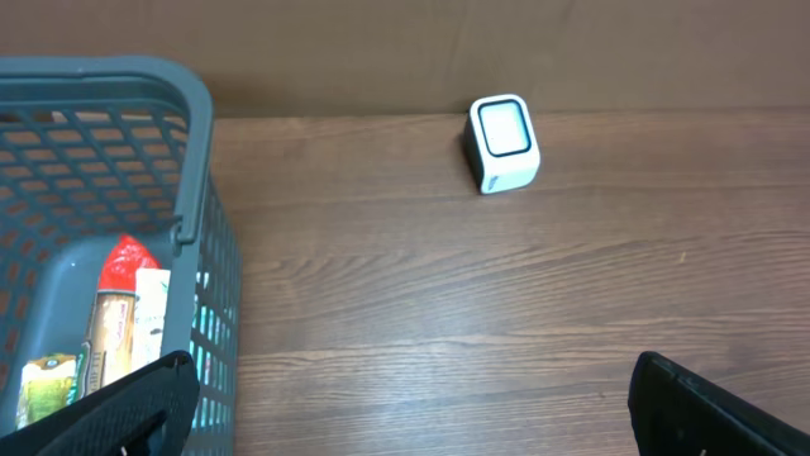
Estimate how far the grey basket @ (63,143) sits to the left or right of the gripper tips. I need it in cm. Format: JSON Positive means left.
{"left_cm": 31.7}

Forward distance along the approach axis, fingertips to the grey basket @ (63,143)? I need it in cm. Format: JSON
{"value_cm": 30.1}

